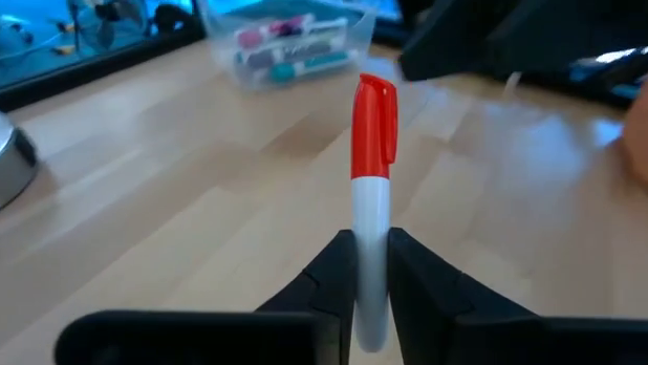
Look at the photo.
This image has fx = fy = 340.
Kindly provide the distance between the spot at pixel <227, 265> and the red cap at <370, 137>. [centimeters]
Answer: Roughly 15.2 centimeters in a straight line.
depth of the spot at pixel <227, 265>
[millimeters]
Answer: It's about 219 millimeters away.
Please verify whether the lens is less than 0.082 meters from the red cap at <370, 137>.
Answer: no
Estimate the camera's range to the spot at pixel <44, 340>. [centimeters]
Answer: I'd say 17.9 centimeters.
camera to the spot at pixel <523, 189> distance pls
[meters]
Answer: It's about 0.287 meters away.
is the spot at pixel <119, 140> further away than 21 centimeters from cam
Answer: yes
